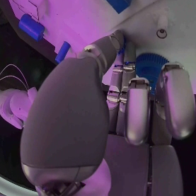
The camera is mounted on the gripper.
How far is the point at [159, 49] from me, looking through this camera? Approximately 96 mm.
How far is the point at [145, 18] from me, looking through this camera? Approximately 73 mm.
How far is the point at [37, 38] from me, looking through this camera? Approximately 182 mm.
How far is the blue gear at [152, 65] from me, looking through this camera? Approximately 111 mm.
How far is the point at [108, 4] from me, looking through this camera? Approximately 72 mm.
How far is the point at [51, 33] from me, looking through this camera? Approximately 195 mm.
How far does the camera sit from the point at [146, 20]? Approximately 74 mm.
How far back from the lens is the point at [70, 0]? Approximately 91 mm.
